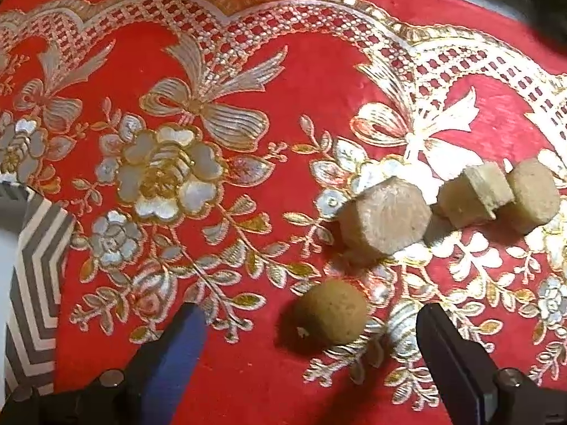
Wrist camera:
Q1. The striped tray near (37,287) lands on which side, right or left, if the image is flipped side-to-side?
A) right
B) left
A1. A

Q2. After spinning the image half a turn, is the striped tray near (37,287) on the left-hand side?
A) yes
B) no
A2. B

